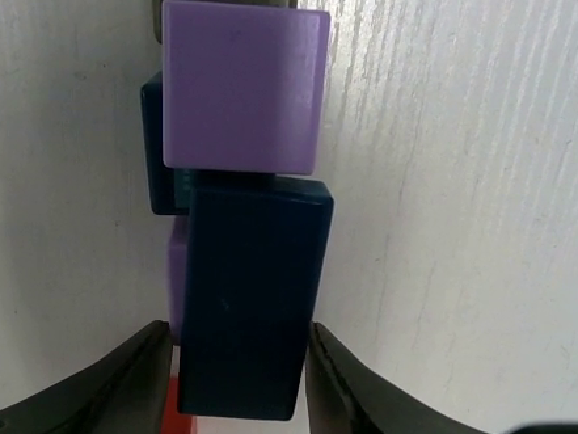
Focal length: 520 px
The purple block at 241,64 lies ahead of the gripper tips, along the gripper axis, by 0.7 centimetres.
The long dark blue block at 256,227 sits 5.1 centimetres from the gripper's fingertips.
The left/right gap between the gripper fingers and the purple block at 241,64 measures 0.3 centimetres to the right.
